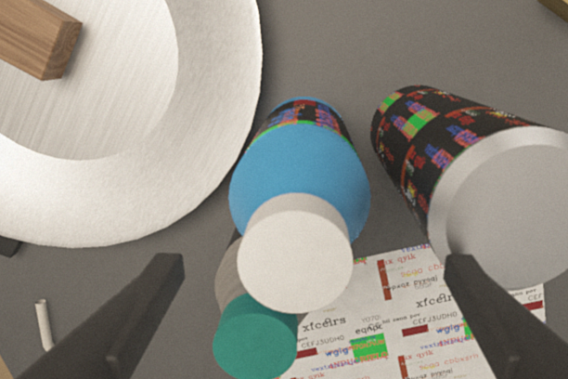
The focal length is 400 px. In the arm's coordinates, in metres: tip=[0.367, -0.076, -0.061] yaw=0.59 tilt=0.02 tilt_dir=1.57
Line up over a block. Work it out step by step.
Block: pixel (0, 18)
Where the gripper would land: (314, 261)
Error right in the image ≈ -0.154 m
Error up in the image ≈ 0.073 m
Image right, in the arm's axes = (cos(yaw), sin(yaw)) = (cos(0.59), sin(0.59)) = (0.831, 0.556)
Image up, in the arm's axes = (-sin(yaw), cos(yaw)) = (-0.556, 0.831)
Move = error right · image right + error up · image up = -0.154 · (0.831, 0.556) + 0.073 · (-0.556, 0.831) = (-0.169, -0.025) m
New position = tip + move = (0.367, -0.076) + (-0.169, -0.025) = (0.198, -0.101) m
Distance to move = √((-0.169)² + (-0.025)²) = 0.171 m
Lined up already (within 0.02 m)? 0.171 ≥ 0.02, so no
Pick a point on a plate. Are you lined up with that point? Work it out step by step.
Plate: pixel (109, 108)
Where the gripper would land: (314, 261)
Error right in the image ≈ -0.116 m
Error up in the image ≈ 0.026 m
Image right, in the arm's axes = (cos(yaw), sin(yaw)) = (cos(0.59), sin(0.59)) = (0.831, 0.556)
Image up, in the arm's axes = (-sin(yaw), cos(yaw)) = (-0.556, 0.831)
Move = error right · image right + error up · image up = -0.116 · (0.831, 0.556) + 0.026 · (-0.556, 0.831) = (-0.111, -0.043) m
New position = tip + move = (0.367, -0.076) + (-0.111, -0.043) = (0.256, -0.119) m
Distance to move = √((-0.111)² + (-0.043)²) = 0.119 m
Lined up (within 0.02 m)? 0.119 ≥ 0.02, so no
